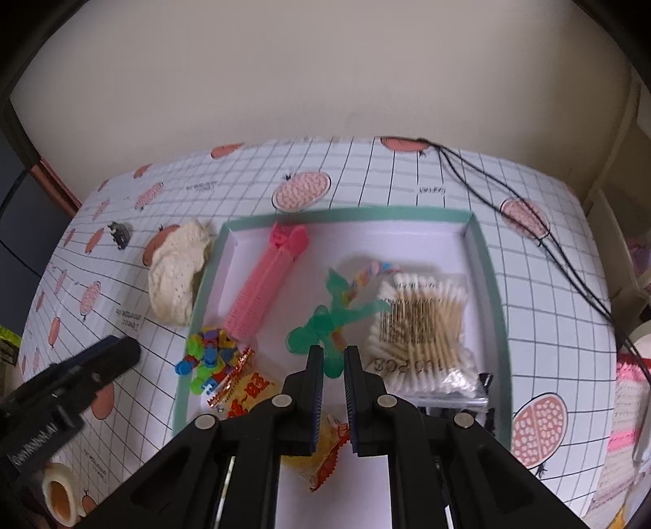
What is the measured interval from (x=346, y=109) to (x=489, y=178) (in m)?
0.213

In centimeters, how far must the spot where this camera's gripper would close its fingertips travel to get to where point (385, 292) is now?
5.1

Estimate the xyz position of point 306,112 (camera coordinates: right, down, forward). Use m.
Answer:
(-0.029, -0.251, 0.302)

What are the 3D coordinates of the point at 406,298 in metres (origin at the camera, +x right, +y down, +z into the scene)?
(0.048, 0.009, 0.144)

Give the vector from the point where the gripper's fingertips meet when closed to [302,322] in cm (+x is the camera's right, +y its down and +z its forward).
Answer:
(-1.9, -0.6, 6.3)

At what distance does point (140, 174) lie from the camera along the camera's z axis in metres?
0.436

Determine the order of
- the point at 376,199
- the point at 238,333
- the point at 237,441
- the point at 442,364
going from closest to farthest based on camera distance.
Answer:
the point at 237,441
the point at 442,364
the point at 238,333
the point at 376,199

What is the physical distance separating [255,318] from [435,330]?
133 mm

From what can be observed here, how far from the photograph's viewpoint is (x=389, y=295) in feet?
0.486

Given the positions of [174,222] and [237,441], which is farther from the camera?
[174,222]

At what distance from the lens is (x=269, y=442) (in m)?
0.058

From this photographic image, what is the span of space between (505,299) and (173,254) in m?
0.300

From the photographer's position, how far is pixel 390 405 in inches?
2.91

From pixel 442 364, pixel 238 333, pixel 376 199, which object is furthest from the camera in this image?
pixel 376 199

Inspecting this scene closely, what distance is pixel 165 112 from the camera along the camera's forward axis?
333mm

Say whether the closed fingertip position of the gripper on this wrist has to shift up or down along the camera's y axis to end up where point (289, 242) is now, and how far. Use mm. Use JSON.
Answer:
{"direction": "up", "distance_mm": 72}

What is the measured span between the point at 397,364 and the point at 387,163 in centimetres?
24.2

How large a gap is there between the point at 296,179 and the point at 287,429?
27.7cm

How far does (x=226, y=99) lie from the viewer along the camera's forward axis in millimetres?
309

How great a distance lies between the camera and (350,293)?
0.520 ft

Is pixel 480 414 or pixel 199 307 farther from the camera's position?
pixel 199 307

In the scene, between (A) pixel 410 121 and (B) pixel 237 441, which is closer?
(B) pixel 237 441

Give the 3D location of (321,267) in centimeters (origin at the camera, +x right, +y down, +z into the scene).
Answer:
(-0.4, -1.4, 21.3)

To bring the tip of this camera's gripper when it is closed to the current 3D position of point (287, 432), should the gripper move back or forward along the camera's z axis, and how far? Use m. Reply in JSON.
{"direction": "back", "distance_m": 0.062}

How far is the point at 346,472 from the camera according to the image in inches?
5.26

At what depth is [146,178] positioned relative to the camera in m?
0.412

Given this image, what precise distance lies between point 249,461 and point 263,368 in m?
0.133
